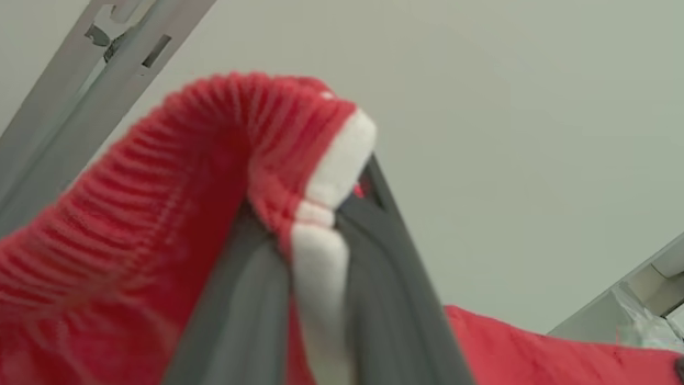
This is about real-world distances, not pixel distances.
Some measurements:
The distance from the spot at pixel 453,94 to the spot at pixel 580,210 is 0.371 metres.
The distance from the camera to the spot at pixel 279,235 comes out to 0.083 metres.
The spot at pixel 453,94 appears at a camera distance of 0.567 metres.
